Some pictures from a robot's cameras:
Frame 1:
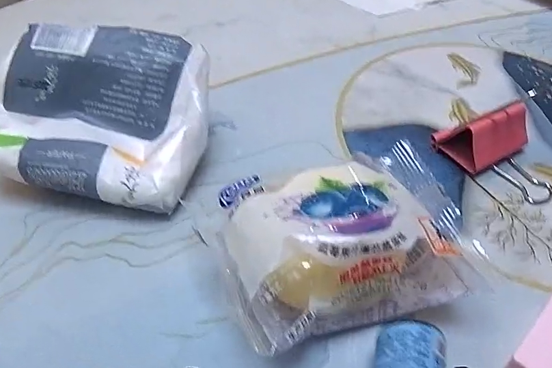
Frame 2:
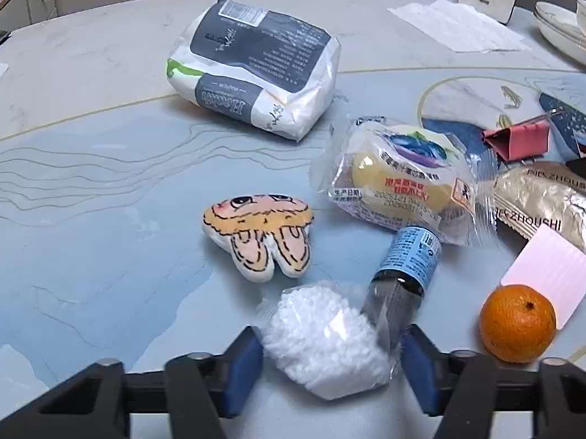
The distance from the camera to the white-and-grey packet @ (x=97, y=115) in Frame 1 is two hundred twenty-four millimetres.
